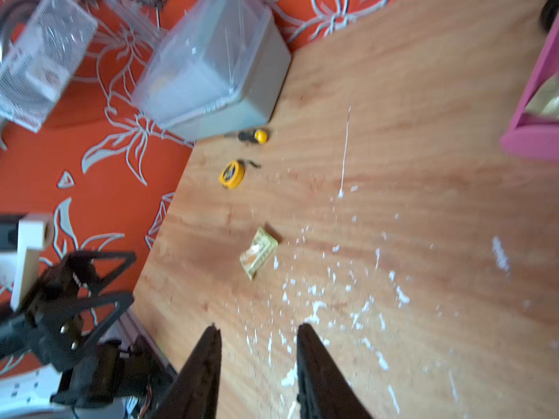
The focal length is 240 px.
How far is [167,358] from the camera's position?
0.450m

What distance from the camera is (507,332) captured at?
212mm

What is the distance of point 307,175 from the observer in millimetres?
412

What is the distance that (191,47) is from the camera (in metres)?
0.428

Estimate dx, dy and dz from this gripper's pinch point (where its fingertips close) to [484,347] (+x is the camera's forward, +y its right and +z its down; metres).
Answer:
(0.120, 0.179, 0.059)

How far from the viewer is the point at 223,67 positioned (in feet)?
1.414

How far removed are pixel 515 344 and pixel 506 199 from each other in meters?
0.119

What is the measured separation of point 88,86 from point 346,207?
720 millimetres

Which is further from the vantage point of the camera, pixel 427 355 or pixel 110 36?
pixel 110 36

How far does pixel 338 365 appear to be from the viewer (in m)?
0.273

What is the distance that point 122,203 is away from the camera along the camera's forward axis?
0.659m

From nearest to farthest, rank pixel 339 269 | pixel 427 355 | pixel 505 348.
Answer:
1. pixel 505 348
2. pixel 427 355
3. pixel 339 269

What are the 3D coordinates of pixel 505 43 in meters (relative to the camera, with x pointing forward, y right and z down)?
(0.301, 0.265, -0.183)

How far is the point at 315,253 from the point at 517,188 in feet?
0.705

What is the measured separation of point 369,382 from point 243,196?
0.358 m

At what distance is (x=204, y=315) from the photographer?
1.419ft

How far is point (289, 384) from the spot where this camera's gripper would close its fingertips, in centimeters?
25.2

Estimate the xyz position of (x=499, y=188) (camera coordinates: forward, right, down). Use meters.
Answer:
(0.252, 0.214, -0.020)

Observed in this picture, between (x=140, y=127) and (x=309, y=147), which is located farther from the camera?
(x=140, y=127)

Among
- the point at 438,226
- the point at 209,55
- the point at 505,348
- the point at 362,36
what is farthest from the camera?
the point at 362,36

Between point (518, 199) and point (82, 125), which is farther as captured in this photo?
point (82, 125)

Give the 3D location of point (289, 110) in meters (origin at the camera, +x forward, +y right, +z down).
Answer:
(0.521, 0.019, -0.206)

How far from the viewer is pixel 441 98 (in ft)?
1.054

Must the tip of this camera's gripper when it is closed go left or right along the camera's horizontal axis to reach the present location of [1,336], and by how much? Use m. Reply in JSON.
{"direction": "left", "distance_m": 0.285}

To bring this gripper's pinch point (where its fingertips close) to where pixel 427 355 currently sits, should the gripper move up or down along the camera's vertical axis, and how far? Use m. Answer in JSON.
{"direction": "down", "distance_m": 0.078}

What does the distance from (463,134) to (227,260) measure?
0.392 meters

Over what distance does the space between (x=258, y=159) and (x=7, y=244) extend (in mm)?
405
